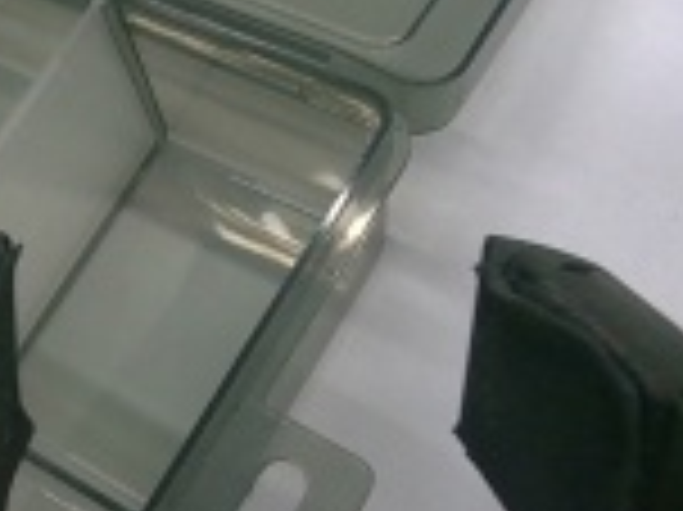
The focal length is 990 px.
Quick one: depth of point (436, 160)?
17.8 cm.
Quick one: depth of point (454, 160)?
17.8 cm.
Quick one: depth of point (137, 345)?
16.7 cm.
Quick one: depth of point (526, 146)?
17.8 cm.
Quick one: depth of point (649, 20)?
18.7 cm.
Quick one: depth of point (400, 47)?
18.5 cm.
